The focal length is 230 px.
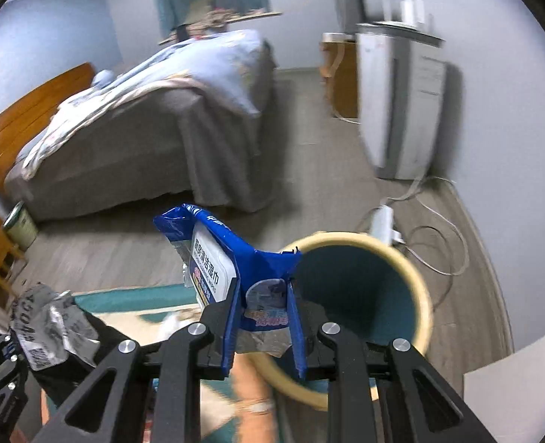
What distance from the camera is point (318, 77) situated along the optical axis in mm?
2194

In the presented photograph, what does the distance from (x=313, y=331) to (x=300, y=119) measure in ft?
4.706

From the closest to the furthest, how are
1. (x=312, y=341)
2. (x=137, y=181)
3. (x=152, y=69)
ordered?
(x=312, y=341) < (x=152, y=69) < (x=137, y=181)

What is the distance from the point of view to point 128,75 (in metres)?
1.255

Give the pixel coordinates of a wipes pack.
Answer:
(230, 263)

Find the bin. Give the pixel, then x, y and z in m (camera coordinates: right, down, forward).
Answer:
(422, 285), at (0.218, 0.089, 0.272)

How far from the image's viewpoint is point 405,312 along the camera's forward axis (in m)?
0.291

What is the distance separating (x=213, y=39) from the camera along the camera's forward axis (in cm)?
127.5

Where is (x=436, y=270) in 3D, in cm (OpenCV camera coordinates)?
(48.6, 13.8, 54.2)

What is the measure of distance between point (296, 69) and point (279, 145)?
6.826 ft

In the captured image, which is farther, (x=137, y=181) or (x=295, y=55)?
(x=295, y=55)

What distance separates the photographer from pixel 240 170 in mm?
699

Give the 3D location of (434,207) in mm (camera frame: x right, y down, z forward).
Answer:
(606, -59, 704)

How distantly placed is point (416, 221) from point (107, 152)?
3.592 ft

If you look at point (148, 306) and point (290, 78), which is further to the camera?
point (290, 78)

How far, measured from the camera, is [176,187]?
0.690 m

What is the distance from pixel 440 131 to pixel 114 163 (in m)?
1.226

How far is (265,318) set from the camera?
0.386 feet
